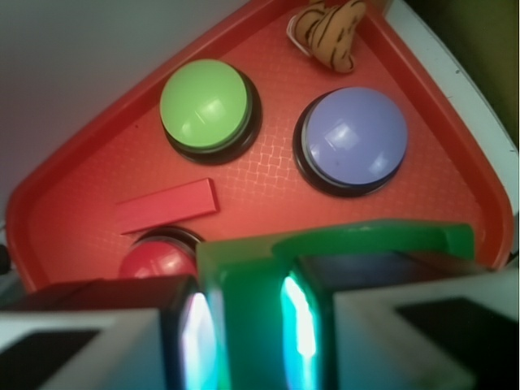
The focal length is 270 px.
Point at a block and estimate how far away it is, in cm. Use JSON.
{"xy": [168, 206], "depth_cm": 23.2}
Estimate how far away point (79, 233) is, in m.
0.26
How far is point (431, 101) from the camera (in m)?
0.21
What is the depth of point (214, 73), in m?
0.21
